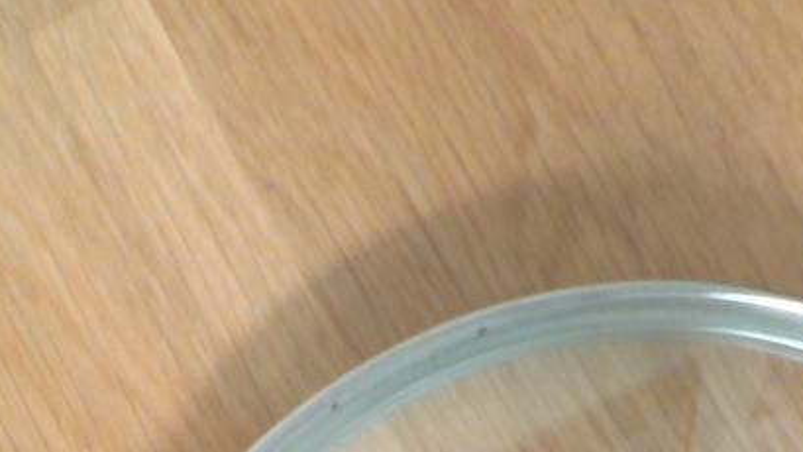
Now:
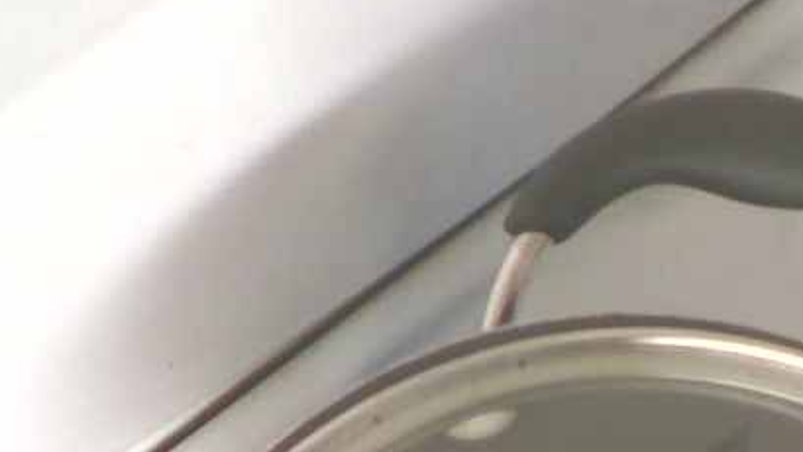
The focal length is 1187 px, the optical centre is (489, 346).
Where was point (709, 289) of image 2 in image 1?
out of view
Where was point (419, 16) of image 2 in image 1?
out of view
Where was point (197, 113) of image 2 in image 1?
out of view
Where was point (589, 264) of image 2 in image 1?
out of view
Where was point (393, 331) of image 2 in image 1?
out of view
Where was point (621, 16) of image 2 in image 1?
out of view
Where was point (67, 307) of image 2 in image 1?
out of view
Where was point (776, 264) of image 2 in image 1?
out of view
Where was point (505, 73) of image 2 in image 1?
out of view
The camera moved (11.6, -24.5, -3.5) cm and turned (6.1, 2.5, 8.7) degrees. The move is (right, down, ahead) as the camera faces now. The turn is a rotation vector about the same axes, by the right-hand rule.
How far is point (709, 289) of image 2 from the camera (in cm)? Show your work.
Match in image 1: out of view, so can't triangulate
Depth by eye ≈ 28.6 cm
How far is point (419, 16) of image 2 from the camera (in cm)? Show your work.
Match in image 1: out of view, so can't triangulate
Depth by eye ≈ 21.4 cm
